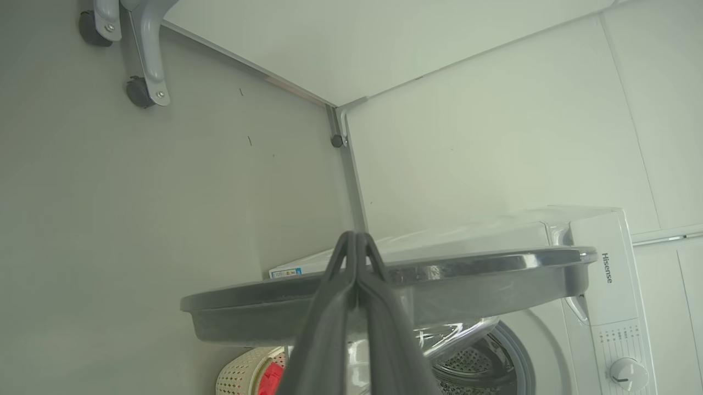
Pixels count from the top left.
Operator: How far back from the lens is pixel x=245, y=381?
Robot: 522mm
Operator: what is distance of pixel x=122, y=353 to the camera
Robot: 428mm
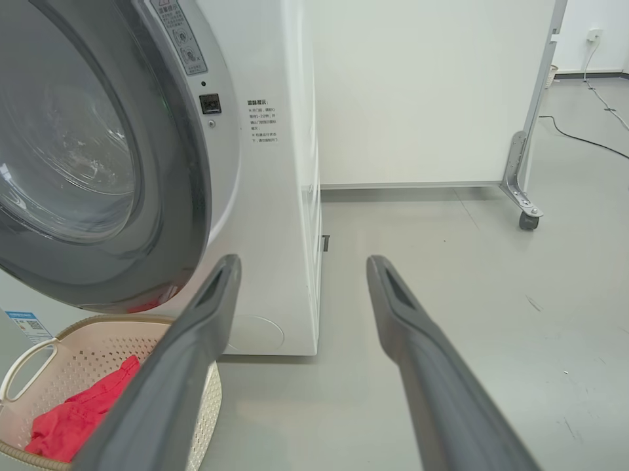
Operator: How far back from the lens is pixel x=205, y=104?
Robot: 360mm
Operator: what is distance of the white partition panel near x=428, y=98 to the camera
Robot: 894mm
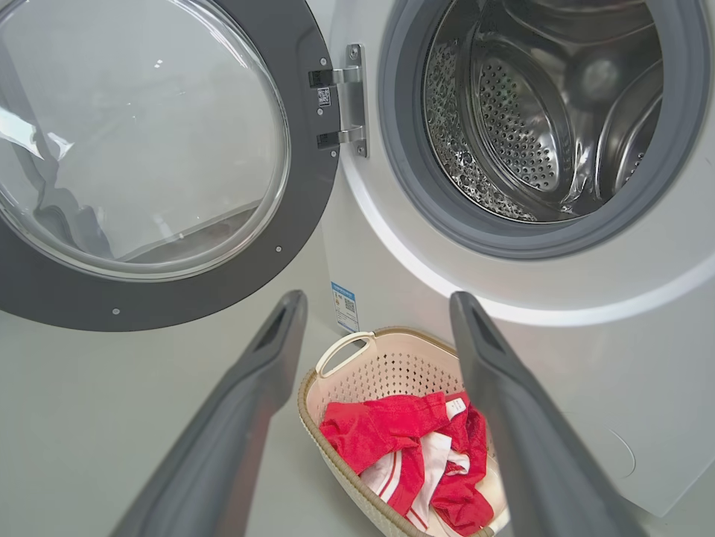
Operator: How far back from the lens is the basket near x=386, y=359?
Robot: 571mm
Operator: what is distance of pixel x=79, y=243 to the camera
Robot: 362mm
